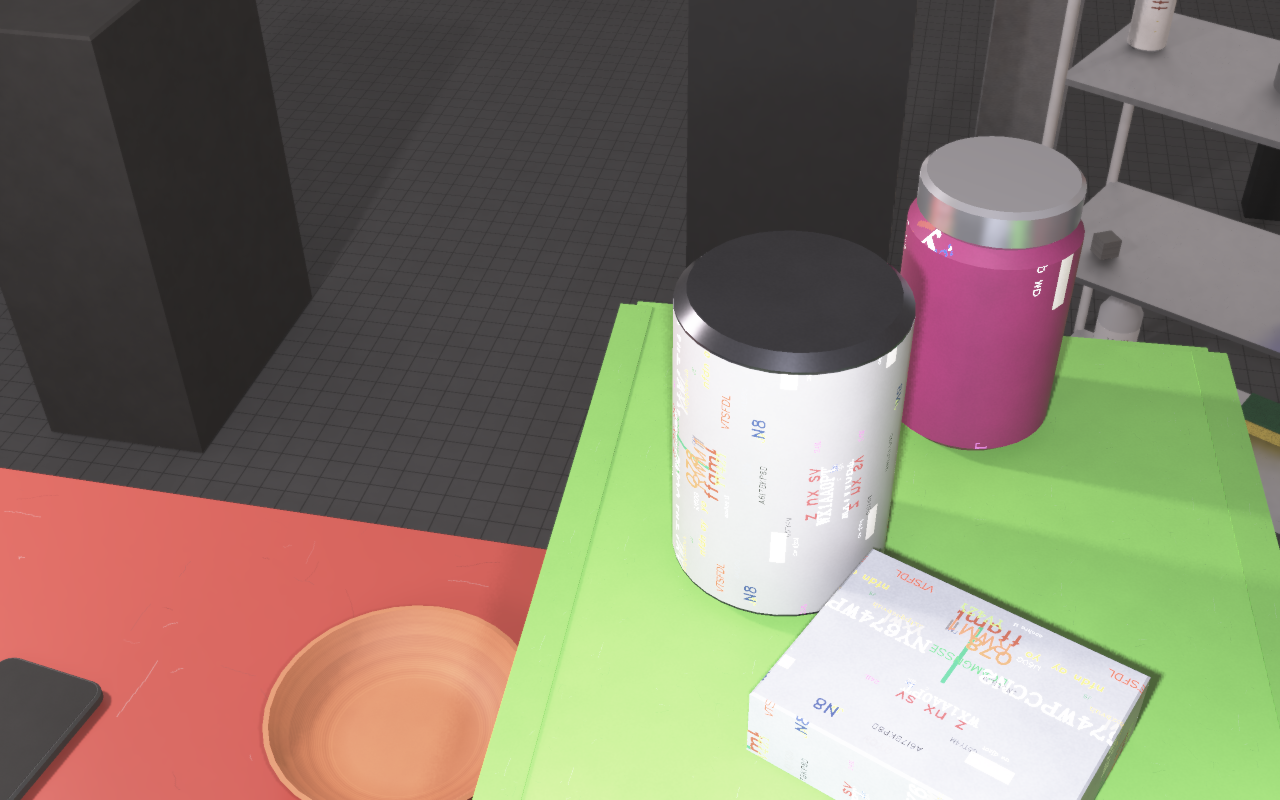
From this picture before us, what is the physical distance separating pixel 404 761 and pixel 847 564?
1.329 ft

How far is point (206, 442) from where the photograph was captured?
7.434 feet

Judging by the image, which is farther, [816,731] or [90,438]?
[90,438]

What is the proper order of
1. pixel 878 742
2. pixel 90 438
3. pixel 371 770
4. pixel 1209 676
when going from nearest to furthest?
pixel 878 742
pixel 1209 676
pixel 371 770
pixel 90 438

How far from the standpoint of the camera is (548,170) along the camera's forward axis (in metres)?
2.955

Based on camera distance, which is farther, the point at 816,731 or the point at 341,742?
the point at 341,742

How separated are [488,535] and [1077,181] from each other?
1686 mm

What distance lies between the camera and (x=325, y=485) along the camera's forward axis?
220.0 centimetres

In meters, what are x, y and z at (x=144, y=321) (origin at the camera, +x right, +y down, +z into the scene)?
(-0.736, -0.117, 2.107)

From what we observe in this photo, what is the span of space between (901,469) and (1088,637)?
0.319 ft

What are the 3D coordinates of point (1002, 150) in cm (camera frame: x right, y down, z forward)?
(12.9, -8.9, 50.6)

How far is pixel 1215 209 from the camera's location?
280.2 centimetres

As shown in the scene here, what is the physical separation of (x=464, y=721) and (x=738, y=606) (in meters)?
0.377

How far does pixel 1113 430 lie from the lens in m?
0.548

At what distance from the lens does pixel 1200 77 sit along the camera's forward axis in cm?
193.2

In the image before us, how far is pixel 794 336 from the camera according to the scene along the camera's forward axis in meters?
0.413

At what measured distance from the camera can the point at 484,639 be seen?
0.828 meters
